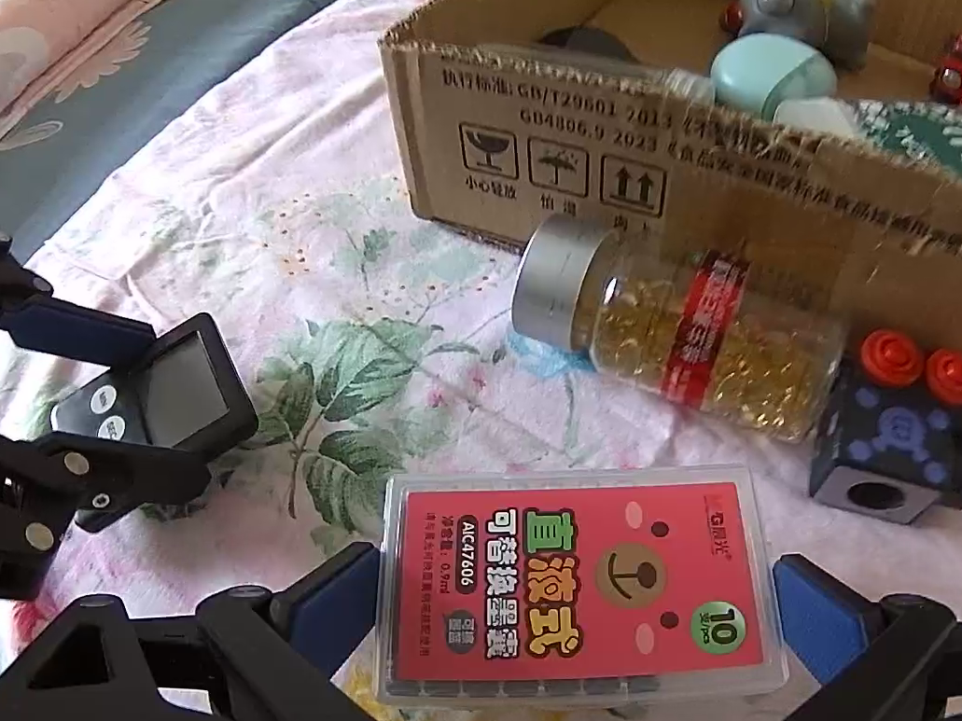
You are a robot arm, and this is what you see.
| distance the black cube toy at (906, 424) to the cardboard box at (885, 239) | 5.2 cm. |
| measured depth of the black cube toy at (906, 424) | 17.8 cm. |
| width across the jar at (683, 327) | 4.1 cm. |
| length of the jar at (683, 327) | 9.1 cm. |
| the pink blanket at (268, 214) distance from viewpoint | 25.3 cm. |
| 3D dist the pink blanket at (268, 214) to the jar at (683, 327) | 17.7 cm. |
